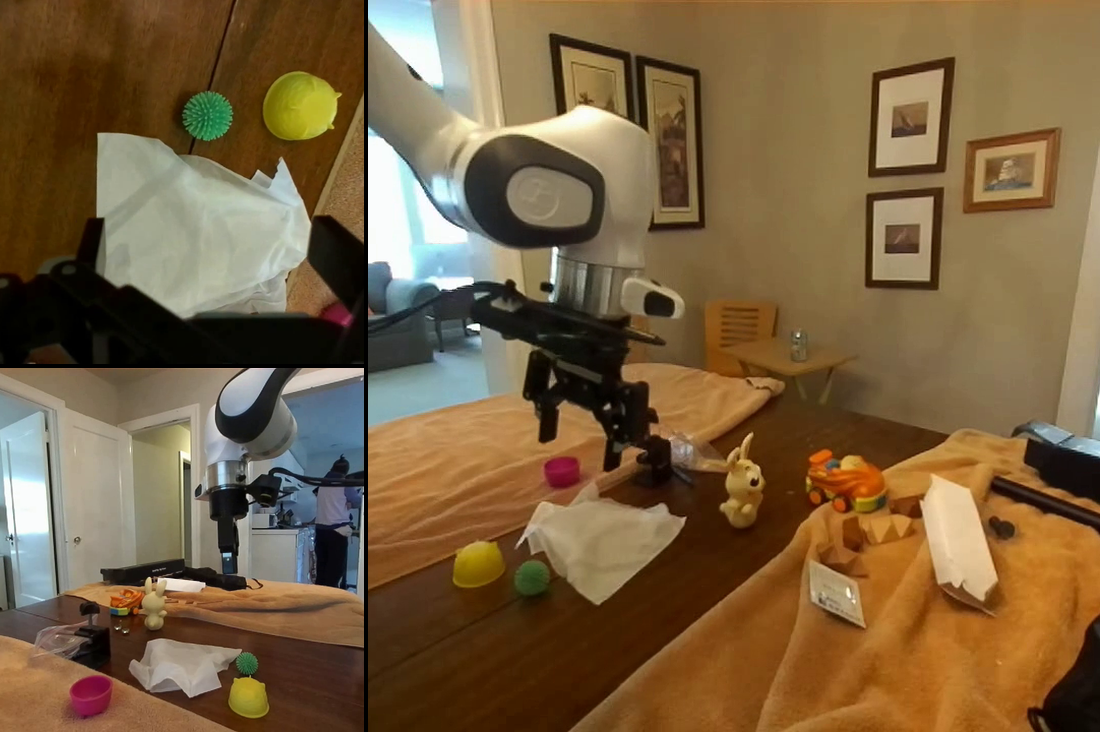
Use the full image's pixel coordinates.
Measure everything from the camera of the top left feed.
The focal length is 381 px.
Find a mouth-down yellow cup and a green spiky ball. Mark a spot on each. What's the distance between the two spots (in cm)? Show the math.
Mouth-down yellow cup: at (299, 107), depth ≈ 30.4 cm
Green spiky ball: at (207, 116), depth ≈ 29.6 cm
Gap in the image plane ≈ 7.5 cm
Depth gap = 30.4 - 29.6 = 0.8 cm
Total distance = sqrt(gap in the image plane^2 + depth gap^2) = sqrt(7.5^2 + 0.8^2) = 7.5 cm
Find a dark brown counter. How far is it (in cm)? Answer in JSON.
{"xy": [26, 146], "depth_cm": 30.6}
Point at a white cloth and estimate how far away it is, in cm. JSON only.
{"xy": [197, 229], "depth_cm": 34.2}
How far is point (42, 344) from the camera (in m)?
0.116
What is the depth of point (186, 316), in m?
0.358
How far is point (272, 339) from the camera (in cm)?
8.8
